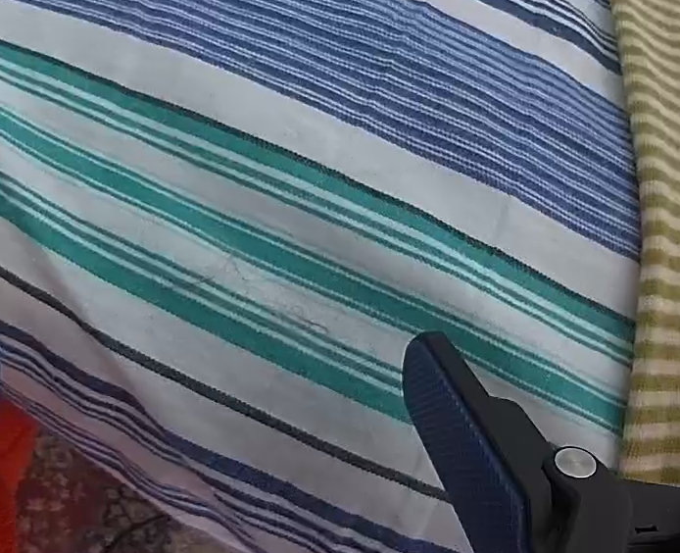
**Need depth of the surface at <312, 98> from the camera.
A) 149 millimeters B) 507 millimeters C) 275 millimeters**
A

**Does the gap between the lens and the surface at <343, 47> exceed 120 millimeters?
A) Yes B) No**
A

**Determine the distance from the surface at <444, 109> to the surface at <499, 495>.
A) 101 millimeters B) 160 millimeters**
A

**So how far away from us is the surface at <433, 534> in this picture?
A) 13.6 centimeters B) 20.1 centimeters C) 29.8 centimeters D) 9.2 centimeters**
A

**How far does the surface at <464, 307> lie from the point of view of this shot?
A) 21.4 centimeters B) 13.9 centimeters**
B

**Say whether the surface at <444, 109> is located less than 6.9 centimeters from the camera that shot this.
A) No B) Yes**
A

